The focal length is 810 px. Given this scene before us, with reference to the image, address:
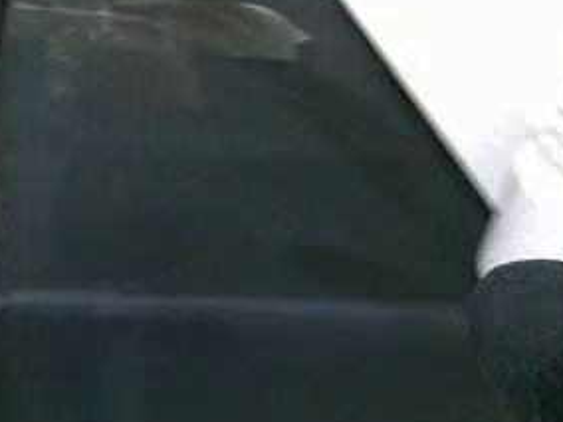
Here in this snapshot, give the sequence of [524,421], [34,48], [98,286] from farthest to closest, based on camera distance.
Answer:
[34,48]
[98,286]
[524,421]

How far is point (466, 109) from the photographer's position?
1.109 ft

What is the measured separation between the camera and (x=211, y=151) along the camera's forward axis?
297mm

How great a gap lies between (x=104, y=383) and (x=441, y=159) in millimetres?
160

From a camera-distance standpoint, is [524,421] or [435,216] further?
[435,216]

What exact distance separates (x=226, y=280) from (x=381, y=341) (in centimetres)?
5.0

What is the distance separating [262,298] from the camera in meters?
0.24

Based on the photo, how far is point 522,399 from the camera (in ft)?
0.31

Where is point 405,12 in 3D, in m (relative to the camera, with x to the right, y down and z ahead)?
(0.060, -0.098, 0.408)

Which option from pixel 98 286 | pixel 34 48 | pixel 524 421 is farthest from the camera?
pixel 34 48

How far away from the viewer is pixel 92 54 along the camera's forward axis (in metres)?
0.34

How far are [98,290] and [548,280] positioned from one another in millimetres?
159

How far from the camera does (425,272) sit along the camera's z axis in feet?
0.88

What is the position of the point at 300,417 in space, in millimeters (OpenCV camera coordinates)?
(5, 65, 263)

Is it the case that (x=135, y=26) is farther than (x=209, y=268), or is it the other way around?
(x=135, y=26)

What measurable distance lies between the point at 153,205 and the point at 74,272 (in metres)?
0.04

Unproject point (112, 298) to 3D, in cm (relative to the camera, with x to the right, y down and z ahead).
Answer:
(-4.9, 2.5, 23.1)

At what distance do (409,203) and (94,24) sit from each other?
167mm

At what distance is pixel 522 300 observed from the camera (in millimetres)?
97

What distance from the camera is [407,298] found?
0.26 metres

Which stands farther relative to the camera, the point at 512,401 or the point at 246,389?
the point at 246,389

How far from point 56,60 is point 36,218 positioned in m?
0.11

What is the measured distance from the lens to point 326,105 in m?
0.34
